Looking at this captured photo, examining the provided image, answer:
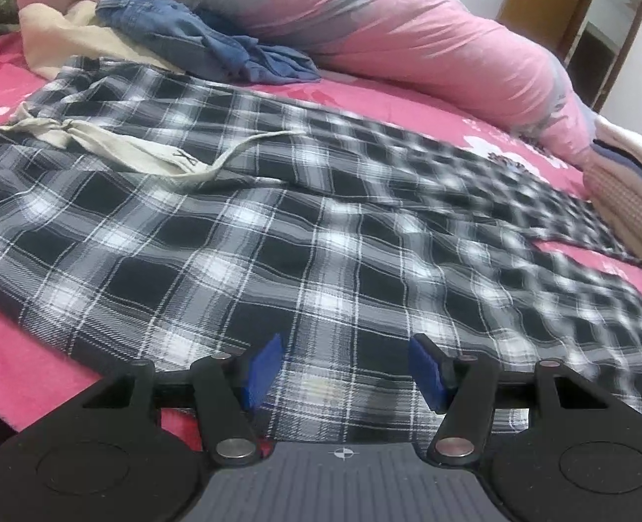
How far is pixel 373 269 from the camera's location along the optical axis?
23.0 cm

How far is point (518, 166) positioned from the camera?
61.7 centimetres

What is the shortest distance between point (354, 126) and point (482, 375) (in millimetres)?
423

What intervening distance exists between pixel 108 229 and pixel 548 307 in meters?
0.32

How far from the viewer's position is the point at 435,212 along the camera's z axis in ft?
1.04

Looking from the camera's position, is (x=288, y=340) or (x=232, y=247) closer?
(x=288, y=340)

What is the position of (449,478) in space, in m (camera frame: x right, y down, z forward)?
(0.021, 0.037, 0.053)

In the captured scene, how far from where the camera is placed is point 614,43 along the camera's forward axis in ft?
6.67

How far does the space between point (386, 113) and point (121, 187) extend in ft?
1.57

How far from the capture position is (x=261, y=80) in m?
0.51

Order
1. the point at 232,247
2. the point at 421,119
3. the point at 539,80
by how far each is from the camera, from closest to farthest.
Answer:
the point at 232,247 < the point at 421,119 < the point at 539,80

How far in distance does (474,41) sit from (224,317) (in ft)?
2.45

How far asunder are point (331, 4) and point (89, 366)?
64.9 cm

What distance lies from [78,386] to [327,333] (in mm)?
120

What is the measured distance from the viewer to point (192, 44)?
0.40 m

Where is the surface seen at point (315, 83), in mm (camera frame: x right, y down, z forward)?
(-14, -314, 606)

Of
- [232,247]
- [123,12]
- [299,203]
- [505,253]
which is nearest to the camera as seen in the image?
[232,247]

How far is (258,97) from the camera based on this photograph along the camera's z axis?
408 mm

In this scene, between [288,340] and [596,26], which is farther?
[596,26]

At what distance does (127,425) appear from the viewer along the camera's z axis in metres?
0.06

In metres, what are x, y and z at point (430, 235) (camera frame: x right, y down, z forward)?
(0.085, -0.020, 0.281)

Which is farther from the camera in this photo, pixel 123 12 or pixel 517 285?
pixel 123 12

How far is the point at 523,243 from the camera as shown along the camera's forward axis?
13.30 inches
